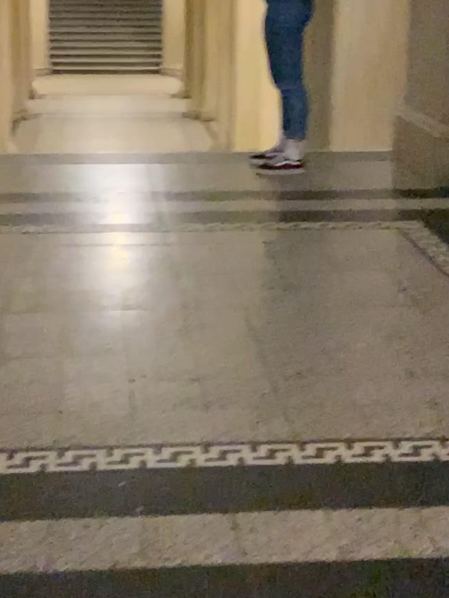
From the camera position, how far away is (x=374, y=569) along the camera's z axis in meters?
2.30

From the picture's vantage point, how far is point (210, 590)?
7.27ft

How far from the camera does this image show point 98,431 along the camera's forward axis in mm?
2856

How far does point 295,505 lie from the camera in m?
2.54

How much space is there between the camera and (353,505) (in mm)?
2540

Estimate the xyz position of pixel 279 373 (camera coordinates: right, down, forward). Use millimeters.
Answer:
(156, 210, 3249)

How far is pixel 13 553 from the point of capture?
232 cm

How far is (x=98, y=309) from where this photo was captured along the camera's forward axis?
12.2 feet

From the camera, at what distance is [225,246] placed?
14.8ft

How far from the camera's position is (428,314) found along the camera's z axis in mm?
3757
